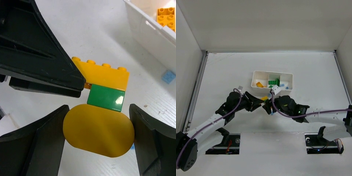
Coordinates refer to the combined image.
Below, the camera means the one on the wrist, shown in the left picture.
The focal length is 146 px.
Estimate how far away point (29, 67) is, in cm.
11.8
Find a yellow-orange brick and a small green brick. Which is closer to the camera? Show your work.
Yellow-orange brick: at (167, 16), depth ≈ 26.1 cm
Small green brick: at (106, 99), depth ≈ 13.0 cm
Compare the depths: 13.0 < 26.1
Closer to the camera: small green brick
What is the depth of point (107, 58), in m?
0.288
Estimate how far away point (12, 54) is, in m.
0.116
